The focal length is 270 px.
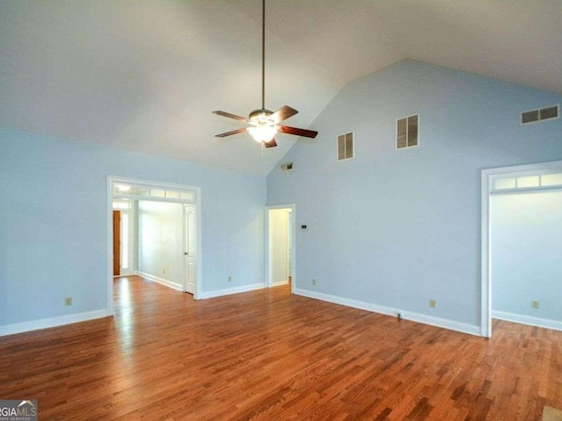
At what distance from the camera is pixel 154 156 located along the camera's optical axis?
215 inches

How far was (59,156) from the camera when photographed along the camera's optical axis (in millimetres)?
4518

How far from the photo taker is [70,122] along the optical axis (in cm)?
425

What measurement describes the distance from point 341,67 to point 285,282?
18.1 feet

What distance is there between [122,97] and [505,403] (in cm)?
575

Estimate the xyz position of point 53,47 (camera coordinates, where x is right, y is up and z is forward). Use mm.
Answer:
(-2616, 1881, 3220)

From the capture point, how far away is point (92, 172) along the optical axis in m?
4.80

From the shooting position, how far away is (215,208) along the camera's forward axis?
6349 mm

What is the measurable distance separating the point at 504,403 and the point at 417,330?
1.71m

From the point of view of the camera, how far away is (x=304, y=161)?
6269 mm

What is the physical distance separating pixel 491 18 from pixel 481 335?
389 cm

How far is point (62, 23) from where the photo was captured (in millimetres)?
3023

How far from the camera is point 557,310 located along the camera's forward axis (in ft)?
13.1

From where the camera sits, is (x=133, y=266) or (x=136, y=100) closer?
(x=136, y=100)

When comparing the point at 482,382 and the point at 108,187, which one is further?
the point at 108,187

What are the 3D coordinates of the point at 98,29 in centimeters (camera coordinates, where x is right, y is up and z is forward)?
(-208, 207, 316)

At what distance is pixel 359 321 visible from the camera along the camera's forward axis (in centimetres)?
443

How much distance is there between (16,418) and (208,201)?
440 centimetres

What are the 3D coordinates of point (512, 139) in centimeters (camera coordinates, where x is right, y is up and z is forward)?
(312, 96, 353)

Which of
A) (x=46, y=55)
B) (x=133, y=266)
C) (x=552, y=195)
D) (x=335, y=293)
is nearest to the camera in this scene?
(x=46, y=55)

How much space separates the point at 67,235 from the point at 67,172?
1.04m

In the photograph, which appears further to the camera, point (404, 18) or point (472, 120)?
point (472, 120)

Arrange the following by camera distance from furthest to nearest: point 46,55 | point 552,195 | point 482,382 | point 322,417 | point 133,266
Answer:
point 133,266, point 552,195, point 46,55, point 482,382, point 322,417
